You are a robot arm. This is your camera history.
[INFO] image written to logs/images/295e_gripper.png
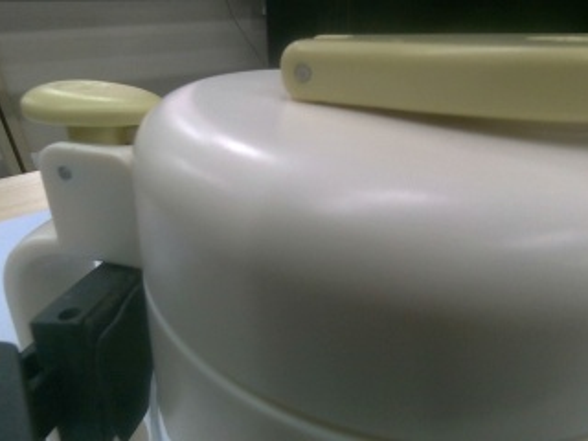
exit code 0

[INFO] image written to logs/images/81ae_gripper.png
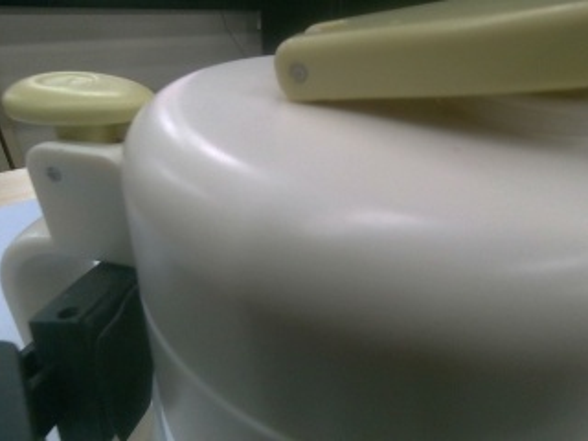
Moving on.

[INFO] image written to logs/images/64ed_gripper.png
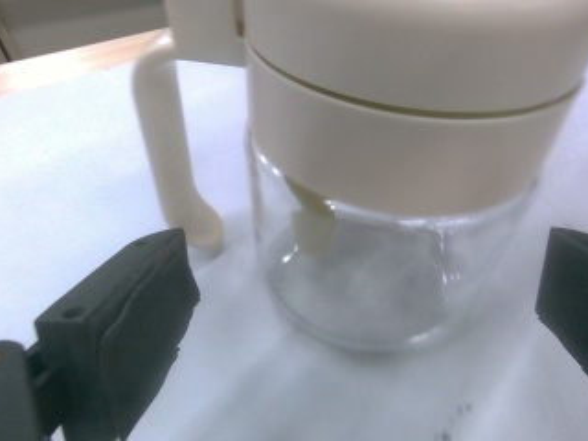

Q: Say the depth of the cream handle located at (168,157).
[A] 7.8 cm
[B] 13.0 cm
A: [B]
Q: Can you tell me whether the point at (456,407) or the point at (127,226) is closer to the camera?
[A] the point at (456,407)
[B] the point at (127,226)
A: [A]
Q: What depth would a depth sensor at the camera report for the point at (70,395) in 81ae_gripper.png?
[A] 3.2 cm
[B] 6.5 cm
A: [B]
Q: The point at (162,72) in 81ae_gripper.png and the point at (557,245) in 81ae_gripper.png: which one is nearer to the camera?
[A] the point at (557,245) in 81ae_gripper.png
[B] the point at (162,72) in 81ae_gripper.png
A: [A]
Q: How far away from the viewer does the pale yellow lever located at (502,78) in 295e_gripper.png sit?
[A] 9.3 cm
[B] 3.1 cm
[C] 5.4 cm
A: [C]
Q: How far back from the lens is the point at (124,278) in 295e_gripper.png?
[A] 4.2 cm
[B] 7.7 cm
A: [B]
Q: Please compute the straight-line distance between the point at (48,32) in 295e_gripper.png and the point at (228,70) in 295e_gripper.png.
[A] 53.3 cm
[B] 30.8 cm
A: [A]
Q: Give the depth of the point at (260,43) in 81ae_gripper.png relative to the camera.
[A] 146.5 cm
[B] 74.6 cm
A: [A]
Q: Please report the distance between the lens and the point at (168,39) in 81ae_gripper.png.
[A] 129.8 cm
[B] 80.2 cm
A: [A]
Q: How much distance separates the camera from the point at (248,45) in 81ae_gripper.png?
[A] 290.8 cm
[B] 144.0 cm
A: [B]
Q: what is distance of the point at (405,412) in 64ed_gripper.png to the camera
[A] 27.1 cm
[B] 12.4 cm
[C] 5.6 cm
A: [B]
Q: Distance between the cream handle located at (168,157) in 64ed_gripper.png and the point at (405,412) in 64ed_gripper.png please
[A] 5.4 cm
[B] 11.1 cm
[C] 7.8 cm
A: [B]
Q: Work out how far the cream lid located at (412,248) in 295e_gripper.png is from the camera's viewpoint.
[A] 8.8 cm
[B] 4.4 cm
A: [B]
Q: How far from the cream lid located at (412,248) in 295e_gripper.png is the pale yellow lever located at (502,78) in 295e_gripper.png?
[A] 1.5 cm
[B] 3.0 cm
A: [B]
